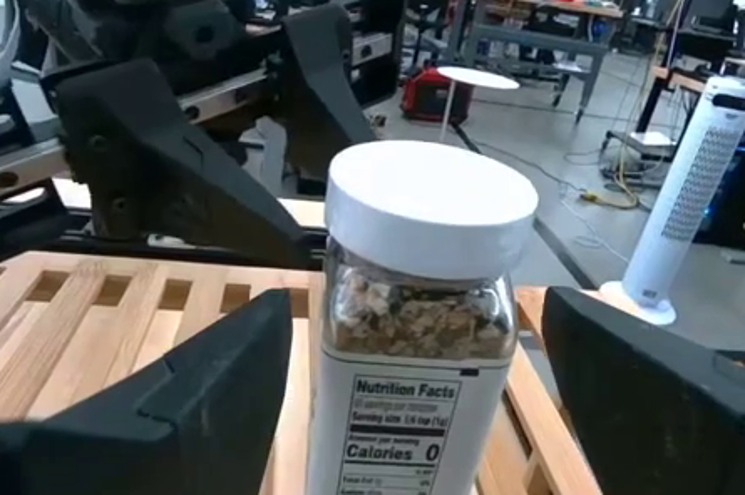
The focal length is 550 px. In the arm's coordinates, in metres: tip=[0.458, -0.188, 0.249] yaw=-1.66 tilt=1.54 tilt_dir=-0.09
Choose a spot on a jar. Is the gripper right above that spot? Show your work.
Jar: pixel (431, 206)
Where the gripper would land: (419, 321)
Error right in the image: about -0.003 m
Error up in the image: about 0.002 m
Image right, in the arm's axes = (cos(yaw), sin(yaw)) = (cos(-1.66), sin(-1.66)) = (-0.089, -0.996)
Image up, in the arm's axes = (-sin(yaw), cos(yaw)) = (0.996, -0.089)
Move = error right * image right + error up * image up = -0.003 * (-0.089, -0.996) + 0.002 * (0.996, -0.089) = (0.002, 0.003) m
Goal = tip + move = (0.458, -0.188) + (0.002, 0.003) = (0.460, -0.185) m
Length of the move = sqrt(0.002^2 + 0.003^2) = 0.004 m
Lined up (within 0.02 m)? 0.004 < 0.02, so yes
